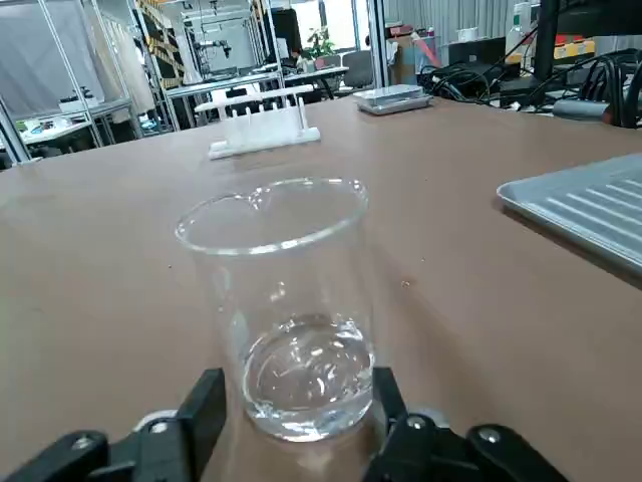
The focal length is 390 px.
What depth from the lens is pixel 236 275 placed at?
157 millimetres

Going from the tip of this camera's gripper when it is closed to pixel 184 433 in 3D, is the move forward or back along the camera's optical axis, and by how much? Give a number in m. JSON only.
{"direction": "back", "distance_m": 0.048}

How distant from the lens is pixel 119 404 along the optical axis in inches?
8.19

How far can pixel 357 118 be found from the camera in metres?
0.901

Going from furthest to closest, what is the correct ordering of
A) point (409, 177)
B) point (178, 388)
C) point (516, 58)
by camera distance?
point (516, 58)
point (409, 177)
point (178, 388)

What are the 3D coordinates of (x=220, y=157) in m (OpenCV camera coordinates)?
(-0.200, -0.167, 0.761)

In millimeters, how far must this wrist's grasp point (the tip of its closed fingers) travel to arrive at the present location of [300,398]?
23

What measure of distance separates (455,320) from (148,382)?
7.07 inches

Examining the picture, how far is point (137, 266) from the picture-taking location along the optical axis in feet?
1.200

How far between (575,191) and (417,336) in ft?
0.791

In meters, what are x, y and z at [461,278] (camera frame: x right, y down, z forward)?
(0.094, 0.024, 0.262)

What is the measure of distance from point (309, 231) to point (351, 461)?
0.318 feet

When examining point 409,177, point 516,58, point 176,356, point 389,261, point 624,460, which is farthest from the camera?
point 516,58

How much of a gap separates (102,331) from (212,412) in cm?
18.8

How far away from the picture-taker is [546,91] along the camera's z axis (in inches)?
32.83

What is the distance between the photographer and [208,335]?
9.87 inches

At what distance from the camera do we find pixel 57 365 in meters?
0.248

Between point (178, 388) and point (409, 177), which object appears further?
point (409, 177)

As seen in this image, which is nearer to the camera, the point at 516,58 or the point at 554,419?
the point at 554,419

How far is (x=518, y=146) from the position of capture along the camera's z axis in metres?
0.513

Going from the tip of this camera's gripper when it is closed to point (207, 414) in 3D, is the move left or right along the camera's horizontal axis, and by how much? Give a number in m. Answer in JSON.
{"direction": "left", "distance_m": 0.029}

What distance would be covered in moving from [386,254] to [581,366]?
0.503 ft

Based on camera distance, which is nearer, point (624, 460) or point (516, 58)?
point (624, 460)

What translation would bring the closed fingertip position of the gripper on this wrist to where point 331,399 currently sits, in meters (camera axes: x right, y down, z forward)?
(0.013, 0.016, 0.019)

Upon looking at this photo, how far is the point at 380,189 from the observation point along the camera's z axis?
0.448 meters

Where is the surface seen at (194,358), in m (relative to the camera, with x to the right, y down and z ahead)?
(-0.077, 0.070, 0.233)

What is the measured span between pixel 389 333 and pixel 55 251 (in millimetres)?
407
